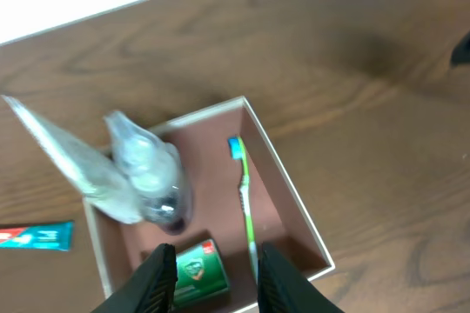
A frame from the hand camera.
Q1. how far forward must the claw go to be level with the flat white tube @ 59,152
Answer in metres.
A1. 0.092 metres

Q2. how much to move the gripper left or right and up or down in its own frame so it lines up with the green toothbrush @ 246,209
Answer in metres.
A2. Right 0.046 metres, down 0.138 metres

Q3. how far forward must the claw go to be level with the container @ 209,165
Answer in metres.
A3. 0.262 metres

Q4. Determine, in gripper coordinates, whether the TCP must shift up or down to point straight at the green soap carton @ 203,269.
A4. Down

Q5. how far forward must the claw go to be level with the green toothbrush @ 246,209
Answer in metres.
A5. 0.214 metres

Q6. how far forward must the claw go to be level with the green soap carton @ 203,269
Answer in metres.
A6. 0.144 metres

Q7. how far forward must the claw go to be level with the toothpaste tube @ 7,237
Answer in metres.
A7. 0.186 metres

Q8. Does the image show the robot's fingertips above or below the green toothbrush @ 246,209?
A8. Below

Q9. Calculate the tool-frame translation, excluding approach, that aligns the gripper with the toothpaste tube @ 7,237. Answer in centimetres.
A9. Left 24.1 centimetres, down 16.1 centimetres

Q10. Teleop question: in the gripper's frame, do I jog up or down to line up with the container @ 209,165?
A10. Down

